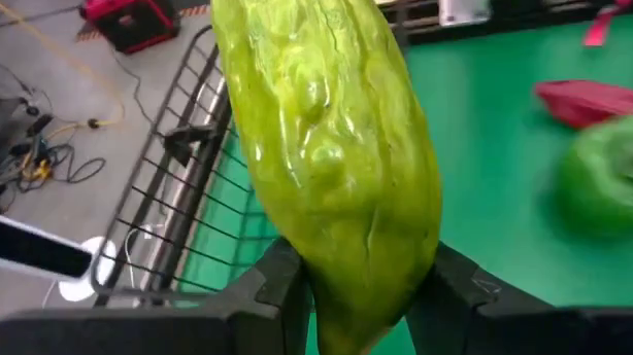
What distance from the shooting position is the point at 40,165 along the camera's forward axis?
227.9 centimetres

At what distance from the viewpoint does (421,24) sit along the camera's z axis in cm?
41.7

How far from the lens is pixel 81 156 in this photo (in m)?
2.202

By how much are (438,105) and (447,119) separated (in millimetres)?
23

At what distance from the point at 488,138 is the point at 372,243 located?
30.2 centimetres

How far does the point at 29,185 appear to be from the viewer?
2.226 metres

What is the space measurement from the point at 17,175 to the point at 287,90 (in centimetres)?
306.1

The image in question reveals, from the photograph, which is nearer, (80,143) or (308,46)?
(308,46)

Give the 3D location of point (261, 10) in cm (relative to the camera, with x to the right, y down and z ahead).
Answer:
(-1.2, -3.8, 7.6)

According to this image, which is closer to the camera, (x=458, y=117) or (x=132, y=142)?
(x=458, y=117)

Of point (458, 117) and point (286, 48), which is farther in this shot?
point (458, 117)

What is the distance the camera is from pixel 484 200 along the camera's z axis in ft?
0.962

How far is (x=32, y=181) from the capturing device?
2.229m

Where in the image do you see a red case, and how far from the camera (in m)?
(131, 18), 2.457 m

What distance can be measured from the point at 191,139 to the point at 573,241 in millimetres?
419

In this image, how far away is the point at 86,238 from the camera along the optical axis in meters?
1.785

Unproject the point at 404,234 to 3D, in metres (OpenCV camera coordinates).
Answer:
(0.018, 0.012, 0.069)

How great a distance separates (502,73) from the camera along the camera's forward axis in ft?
1.159
